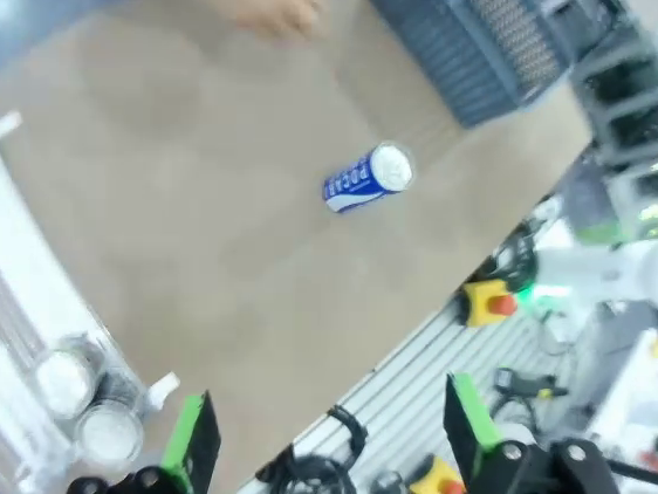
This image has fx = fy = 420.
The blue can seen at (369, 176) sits 43cm from the camera.
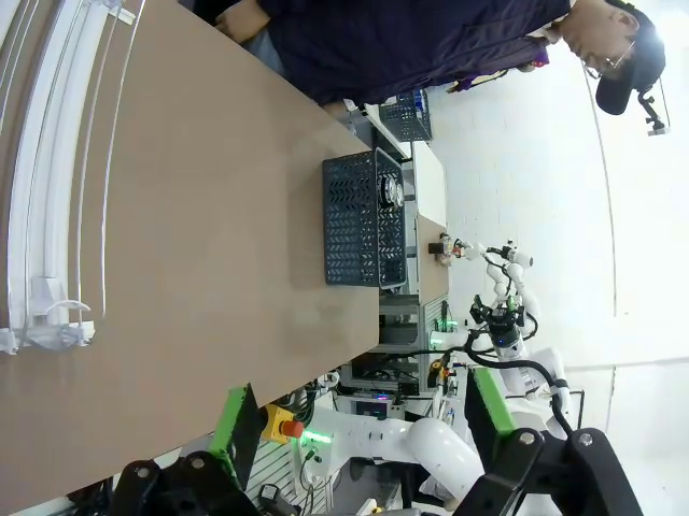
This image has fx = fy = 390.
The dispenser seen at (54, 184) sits 28cm from the camera.
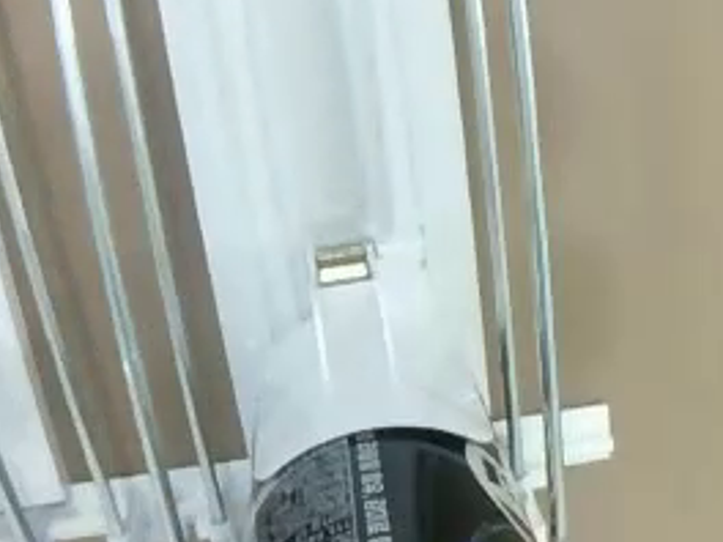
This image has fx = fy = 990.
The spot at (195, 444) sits 25cm from the camera.
